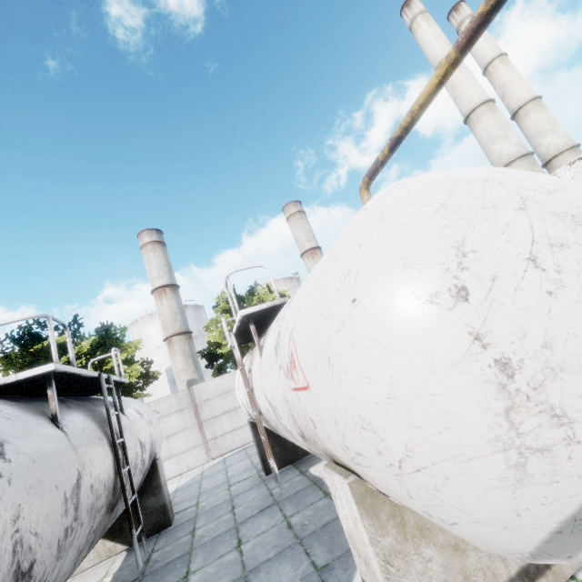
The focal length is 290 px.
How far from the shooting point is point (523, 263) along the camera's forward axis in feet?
5.29

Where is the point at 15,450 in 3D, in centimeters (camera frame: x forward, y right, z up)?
(301, -285, -165)

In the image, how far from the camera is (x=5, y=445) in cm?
294

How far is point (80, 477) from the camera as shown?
3.91 m

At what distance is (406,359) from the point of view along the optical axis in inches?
67.6

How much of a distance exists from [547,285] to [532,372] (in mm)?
467

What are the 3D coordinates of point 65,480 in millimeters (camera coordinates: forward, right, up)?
(3547, -2754, -2311)

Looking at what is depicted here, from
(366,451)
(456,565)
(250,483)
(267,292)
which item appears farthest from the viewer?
(267,292)

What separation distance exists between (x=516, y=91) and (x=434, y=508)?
41.2 meters

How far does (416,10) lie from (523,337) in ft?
138

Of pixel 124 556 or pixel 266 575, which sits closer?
pixel 266 575

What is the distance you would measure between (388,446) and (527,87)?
4150 centimetres

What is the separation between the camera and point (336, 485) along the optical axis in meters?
2.83

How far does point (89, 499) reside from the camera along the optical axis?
4070 millimetres

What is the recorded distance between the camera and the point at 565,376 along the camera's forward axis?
57.1 inches

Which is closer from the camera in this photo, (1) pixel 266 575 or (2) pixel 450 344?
(2) pixel 450 344

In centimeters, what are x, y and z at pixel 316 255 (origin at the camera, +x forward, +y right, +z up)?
(7231, 621, 870)

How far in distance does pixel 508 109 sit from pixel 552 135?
215 inches

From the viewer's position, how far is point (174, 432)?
14.5 meters

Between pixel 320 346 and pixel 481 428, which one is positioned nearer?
pixel 481 428

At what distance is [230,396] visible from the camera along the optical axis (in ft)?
51.2

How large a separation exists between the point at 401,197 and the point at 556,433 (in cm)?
171

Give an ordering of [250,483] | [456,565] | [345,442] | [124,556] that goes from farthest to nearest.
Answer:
[250,483], [124,556], [456,565], [345,442]
